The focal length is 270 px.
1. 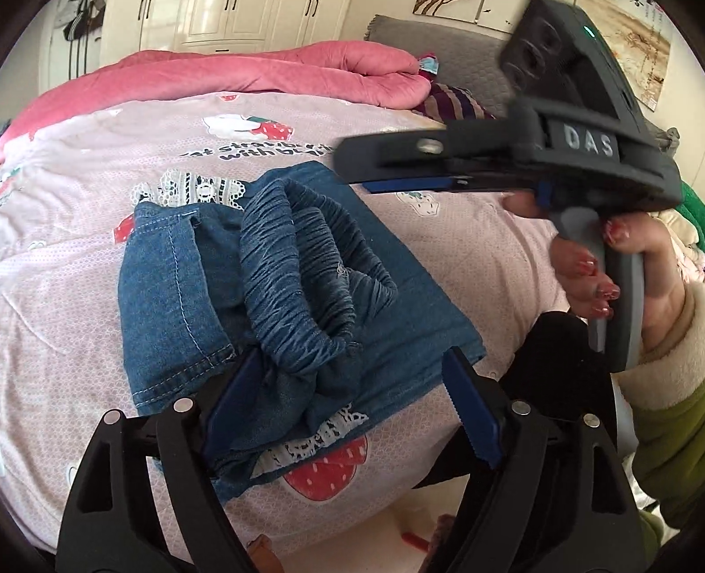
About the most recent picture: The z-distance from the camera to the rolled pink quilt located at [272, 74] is 54.3 cm.
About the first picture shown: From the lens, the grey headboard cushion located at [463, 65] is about 106.0 cm away.
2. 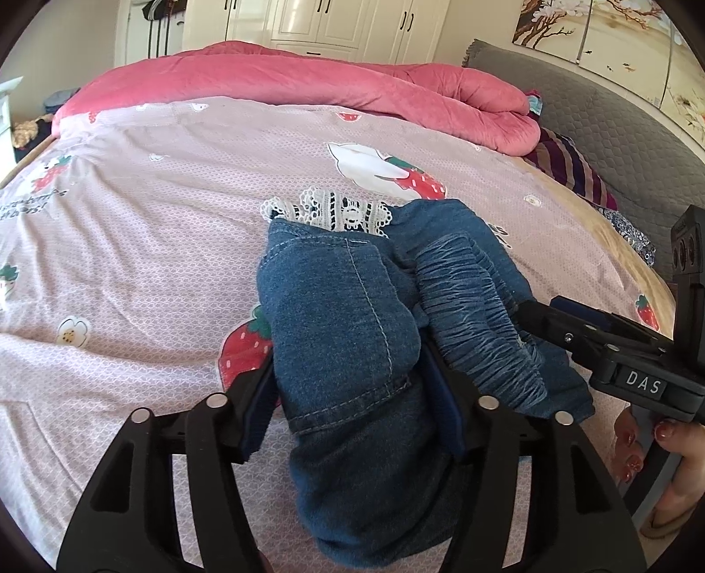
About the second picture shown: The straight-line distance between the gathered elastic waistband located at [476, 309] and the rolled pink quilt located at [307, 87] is 55.7 cm.
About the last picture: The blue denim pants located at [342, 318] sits 9.7 cm from the camera.
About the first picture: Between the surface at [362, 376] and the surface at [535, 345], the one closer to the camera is the surface at [362, 376].
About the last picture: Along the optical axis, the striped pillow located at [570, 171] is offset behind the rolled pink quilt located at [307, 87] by 25.3 cm.
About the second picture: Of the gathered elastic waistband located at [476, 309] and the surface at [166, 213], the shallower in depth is the gathered elastic waistband located at [476, 309].
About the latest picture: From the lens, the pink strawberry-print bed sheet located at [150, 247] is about 17.1 cm away.
